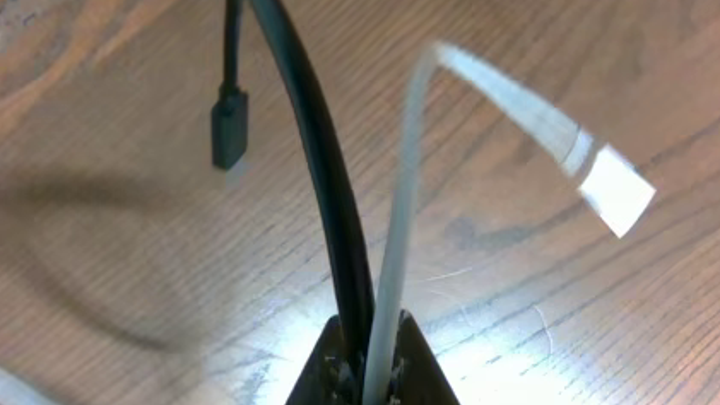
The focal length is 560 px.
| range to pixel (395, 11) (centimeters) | 28.4 |
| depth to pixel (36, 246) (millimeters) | 297 |
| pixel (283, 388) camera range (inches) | 12.4 |
